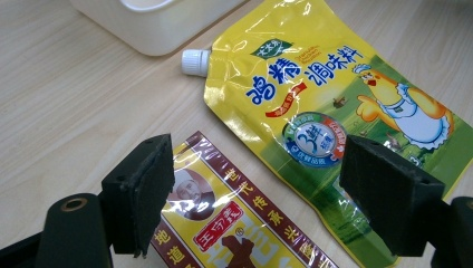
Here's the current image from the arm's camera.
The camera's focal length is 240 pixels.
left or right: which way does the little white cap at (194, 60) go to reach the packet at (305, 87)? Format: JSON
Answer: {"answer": "right"}
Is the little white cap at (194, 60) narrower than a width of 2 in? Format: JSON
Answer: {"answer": true}
